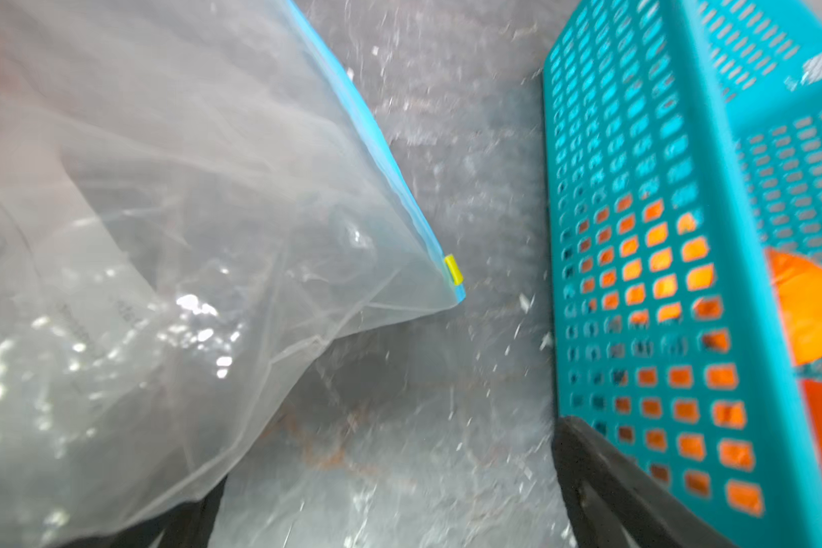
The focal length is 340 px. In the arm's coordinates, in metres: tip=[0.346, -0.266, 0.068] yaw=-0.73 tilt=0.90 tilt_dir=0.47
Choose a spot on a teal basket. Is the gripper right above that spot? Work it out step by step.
Teal basket: pixel (711, 120)
Going straight down, the gripper lands at: (339, 424)
Error right in the picture ≈ 0.105 m
Error up in the picture ≈ 0.099 m
Picture right, in the arm's axes = (cos(yaw), sin(yaw)) = (cos(-0.73), sin(-0.73)) = (0.745, -0.667)
Picture up, in the arm's axes = (-sin(yaw), cos(yaw)) = (0.667, 0.745)
Move = error right * picture right + error up * picture up = 0.105 * (0.745, -0.667) + 0.099 * (0.667, 0.745) = (0.144, 0.004) m
New position = tip + move = (0.346, -0.266) + (0.144, 0.004) = (0.490, -0.262) m
Distance to move = sqrt(0.144^2 + 0.004^2) = 0.144 m
Lined up (within 0.02 m)? 0.144 >= 0.02, so no
